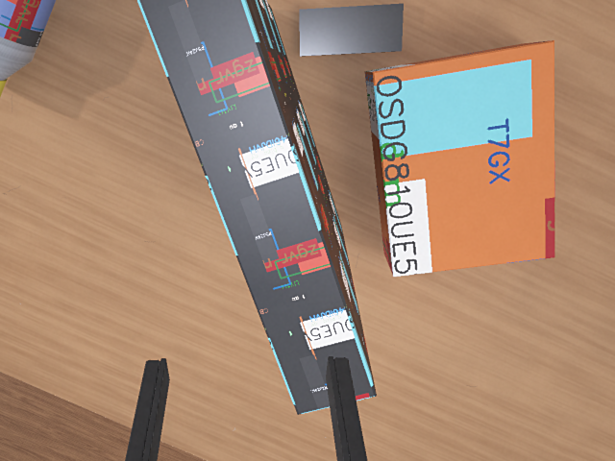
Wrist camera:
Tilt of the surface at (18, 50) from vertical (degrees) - 24°
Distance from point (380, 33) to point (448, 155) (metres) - 0.085 meters
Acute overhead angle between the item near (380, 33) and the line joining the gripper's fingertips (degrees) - 2°
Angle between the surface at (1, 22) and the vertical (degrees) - 58°
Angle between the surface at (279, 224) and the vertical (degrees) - 90°
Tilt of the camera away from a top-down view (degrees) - 18°
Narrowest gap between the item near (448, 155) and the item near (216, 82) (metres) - 0.026 meters
